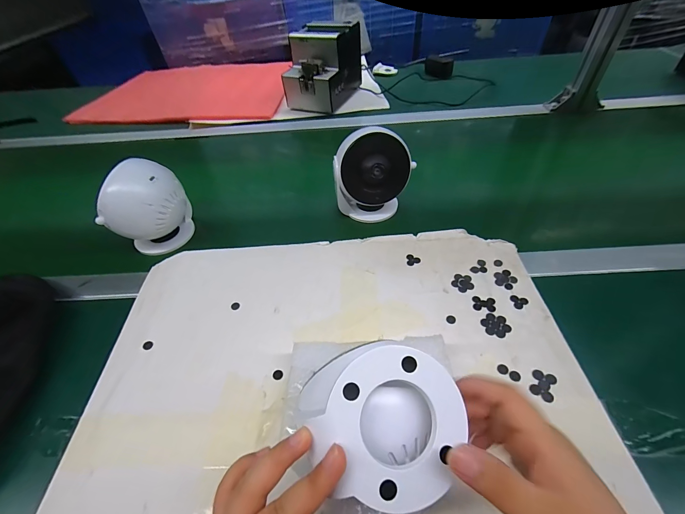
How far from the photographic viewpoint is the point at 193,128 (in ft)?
2.43

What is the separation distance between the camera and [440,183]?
1.26 m

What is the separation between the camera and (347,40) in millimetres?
707

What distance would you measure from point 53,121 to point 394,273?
1081 millimetres

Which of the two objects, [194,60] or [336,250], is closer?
[336,250]

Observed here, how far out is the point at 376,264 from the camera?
1.358ft

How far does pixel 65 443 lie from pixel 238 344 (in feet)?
0.57

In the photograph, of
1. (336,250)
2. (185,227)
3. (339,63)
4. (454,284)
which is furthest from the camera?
(339,63)

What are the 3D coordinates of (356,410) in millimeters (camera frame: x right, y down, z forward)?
(8, 88, 181)

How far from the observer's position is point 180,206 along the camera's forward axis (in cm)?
44.4

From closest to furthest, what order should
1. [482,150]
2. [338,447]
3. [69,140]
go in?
[338,447] < [69,140] < [482,150]

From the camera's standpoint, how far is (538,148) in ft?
2.69

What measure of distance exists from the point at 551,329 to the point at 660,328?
14.1 centimetres

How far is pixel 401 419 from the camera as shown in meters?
0.20

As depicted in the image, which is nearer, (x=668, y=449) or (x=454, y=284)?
(x=668, y=449)

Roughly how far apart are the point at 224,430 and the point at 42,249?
5.055 ft

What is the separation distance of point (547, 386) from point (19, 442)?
498 millimetres

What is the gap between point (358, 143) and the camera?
422mm

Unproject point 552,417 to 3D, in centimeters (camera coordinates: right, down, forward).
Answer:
(19.2, 14.6, 28.5)

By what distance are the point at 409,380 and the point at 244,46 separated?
45.09 inches

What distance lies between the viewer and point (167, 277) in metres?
0.42

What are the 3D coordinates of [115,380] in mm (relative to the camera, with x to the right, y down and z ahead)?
(-241, 131, 332)

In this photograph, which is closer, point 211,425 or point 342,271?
point 211,425
